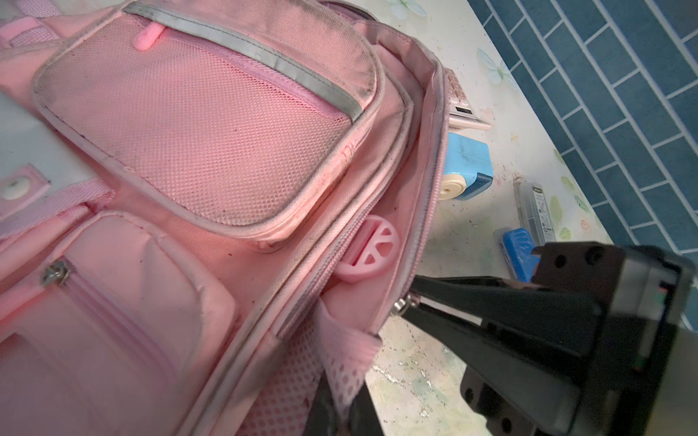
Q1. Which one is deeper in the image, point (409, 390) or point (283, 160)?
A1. Point (409, 390).

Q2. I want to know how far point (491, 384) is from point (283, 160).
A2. Roughly 13.4 centimeters.

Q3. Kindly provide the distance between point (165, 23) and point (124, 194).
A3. Roughly 12.4 centimeters.

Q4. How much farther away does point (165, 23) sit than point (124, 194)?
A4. Roughly 3.4 centimeters.

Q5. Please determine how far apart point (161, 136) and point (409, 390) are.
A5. Roughly 29.5 centimeters.

